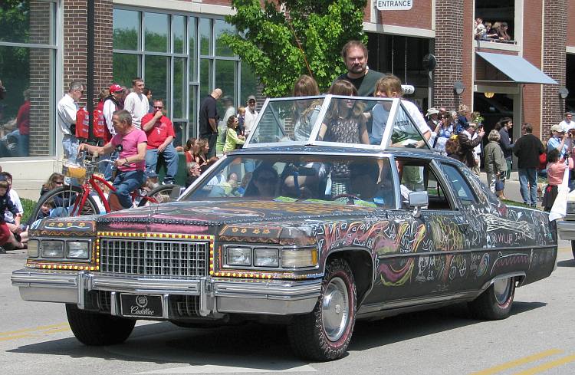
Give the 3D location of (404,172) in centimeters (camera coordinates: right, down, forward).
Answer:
(97, -12, 897)

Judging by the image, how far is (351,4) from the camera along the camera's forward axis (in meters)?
20.2

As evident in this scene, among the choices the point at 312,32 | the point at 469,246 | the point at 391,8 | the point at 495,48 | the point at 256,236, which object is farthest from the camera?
the point at 495,48

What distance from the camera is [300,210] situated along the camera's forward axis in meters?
7.80

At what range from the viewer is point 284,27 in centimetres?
2028

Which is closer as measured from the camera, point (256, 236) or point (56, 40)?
point (256, 236)

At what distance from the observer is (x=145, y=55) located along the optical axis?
963 inches

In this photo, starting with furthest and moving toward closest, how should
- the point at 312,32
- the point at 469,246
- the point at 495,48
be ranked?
the point at 495,48 > the point at 312,32 > the point at 469,246

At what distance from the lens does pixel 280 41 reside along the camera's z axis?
2017 cm

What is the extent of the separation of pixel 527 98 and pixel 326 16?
21.4 metres

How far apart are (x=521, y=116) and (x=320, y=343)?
109 ft

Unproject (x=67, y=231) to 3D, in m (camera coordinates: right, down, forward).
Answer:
(-1.57, 0.31, 7.66)

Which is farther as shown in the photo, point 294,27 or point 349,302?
point 294,27

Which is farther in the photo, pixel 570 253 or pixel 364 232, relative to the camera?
pixel 570 253

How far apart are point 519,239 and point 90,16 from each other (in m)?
10.9

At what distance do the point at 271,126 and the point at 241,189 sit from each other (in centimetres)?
109

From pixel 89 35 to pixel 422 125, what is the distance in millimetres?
9871

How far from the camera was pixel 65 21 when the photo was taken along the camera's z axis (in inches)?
891

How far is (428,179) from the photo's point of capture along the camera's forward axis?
30.5 feet

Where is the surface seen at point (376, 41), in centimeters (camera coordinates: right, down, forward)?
(298, -492, 3619)

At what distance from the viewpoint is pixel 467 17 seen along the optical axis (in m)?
36.0

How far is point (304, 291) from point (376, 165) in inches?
76.6

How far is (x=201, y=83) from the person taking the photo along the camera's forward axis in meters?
25.9
